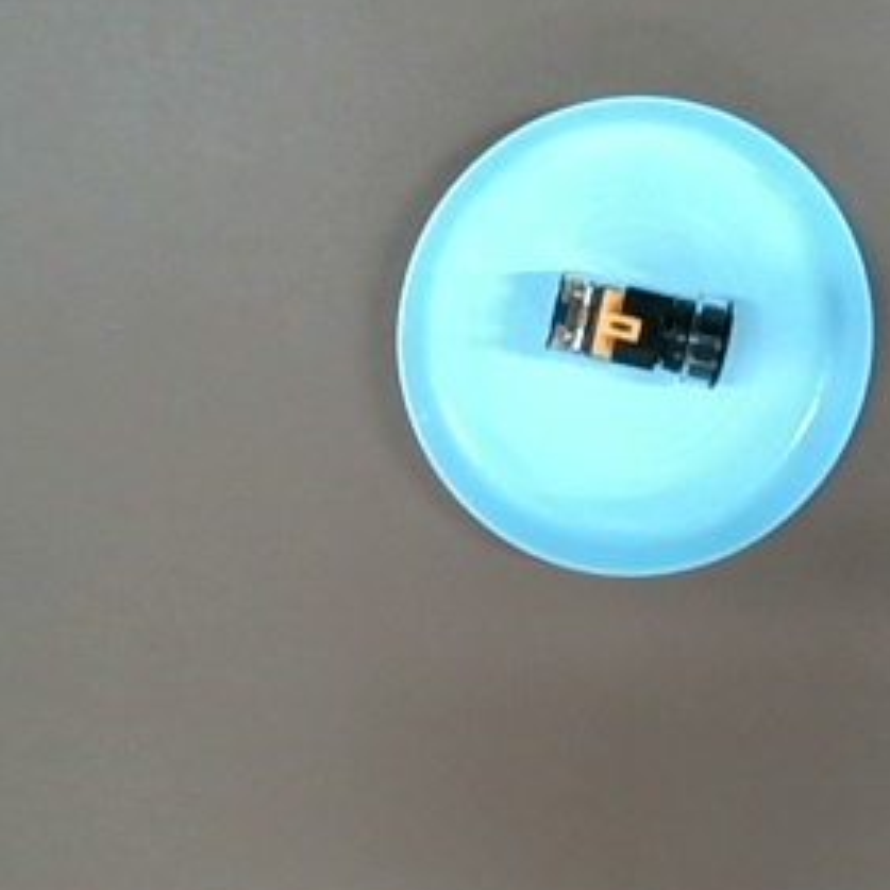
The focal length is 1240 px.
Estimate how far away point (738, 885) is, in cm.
57.4
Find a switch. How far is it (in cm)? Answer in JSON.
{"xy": [642, 326], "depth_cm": 45.6}
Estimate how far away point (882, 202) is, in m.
0.49
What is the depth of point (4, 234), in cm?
46.3
